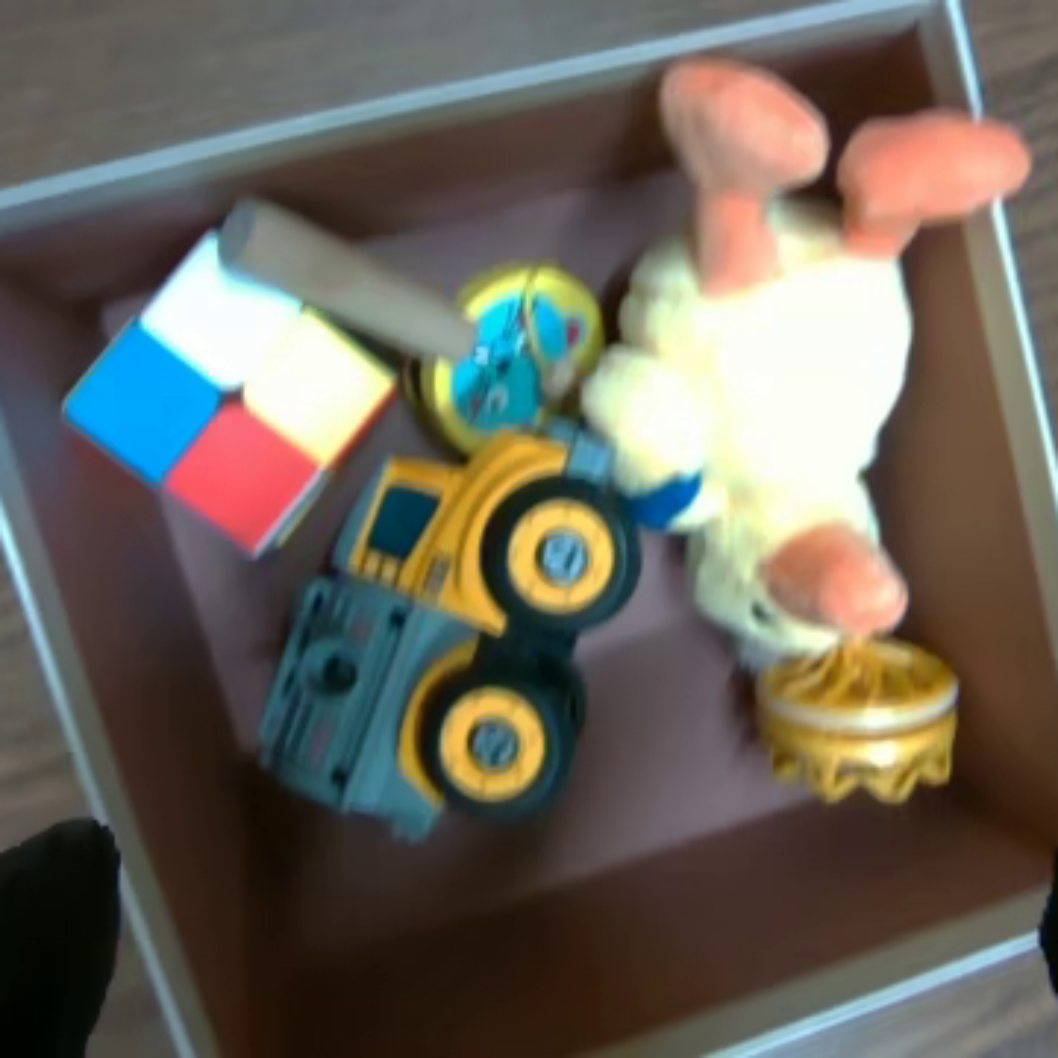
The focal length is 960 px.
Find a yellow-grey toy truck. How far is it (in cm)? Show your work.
Pixel: (424, 709)
Endpoints: (386, 818), (526, 437)
Size in pixels = √((526 - 386)² + (818 - 437)²) = 406 px
Actual size ≈ 9.1 cm
Depth = focal length × actual size / size in pixels = 960 × 9.1 / 406 = 21.5 cm
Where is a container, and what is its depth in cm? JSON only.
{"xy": [712, 912], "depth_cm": 24.3}
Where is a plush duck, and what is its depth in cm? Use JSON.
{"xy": [745, 386], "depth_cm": 20.3}
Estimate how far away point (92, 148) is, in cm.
24.0
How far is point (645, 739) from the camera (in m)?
0.274
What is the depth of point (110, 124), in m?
0.240
